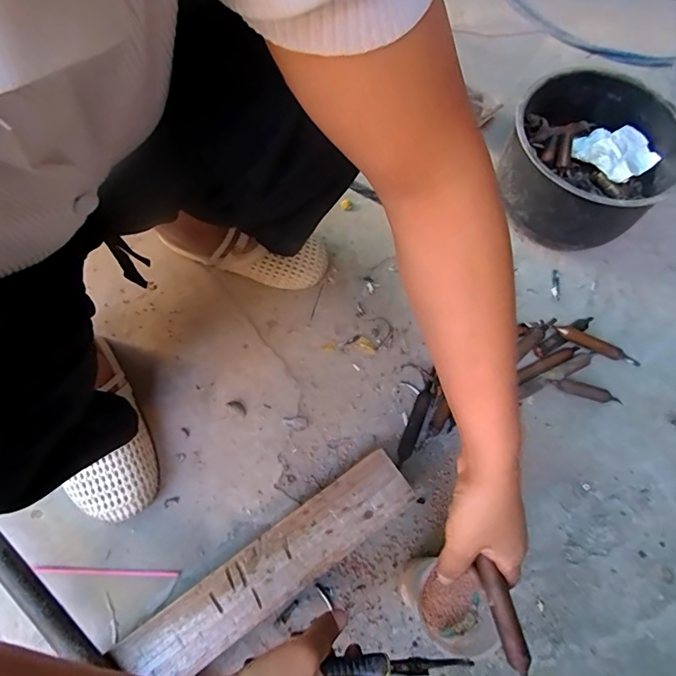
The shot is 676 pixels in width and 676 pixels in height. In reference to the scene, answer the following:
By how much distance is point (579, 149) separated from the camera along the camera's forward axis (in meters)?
0.67

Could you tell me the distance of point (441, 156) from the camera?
254mm

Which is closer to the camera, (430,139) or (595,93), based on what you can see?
(430,139)

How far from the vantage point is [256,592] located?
1.570 ft

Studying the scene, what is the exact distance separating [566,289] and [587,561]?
0.36 metres

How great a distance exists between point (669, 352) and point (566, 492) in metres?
0.25

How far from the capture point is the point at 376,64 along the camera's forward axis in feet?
0.69

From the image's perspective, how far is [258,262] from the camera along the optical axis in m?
0.62

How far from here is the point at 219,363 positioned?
60.7 centimetres

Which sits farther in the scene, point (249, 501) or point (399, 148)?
point (249, 501)

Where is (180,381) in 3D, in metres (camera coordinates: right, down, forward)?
(-0.208, 0.057, 0.597)

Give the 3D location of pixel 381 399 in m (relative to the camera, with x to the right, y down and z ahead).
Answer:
(0.059, 0.083, 0.615)

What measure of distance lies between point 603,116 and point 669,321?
316 mm

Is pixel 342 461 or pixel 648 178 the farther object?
pixel 648 178

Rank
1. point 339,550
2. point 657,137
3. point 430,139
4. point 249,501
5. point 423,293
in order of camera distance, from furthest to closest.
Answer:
point 657,137 → point 249,501 → point 339,550 → point 423,293 → point 430,139

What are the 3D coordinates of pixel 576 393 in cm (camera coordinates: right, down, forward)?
(32.5, 7.6, 61.6)

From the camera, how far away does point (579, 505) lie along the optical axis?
0.58m

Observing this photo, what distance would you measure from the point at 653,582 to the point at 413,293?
0.52 m

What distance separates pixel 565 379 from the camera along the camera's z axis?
2.017 ft

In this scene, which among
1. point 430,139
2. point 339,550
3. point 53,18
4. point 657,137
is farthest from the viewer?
point 657,137

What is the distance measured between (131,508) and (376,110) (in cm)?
49.9

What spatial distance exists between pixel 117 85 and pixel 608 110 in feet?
2.30

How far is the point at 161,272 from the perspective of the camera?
64.7 centimetres
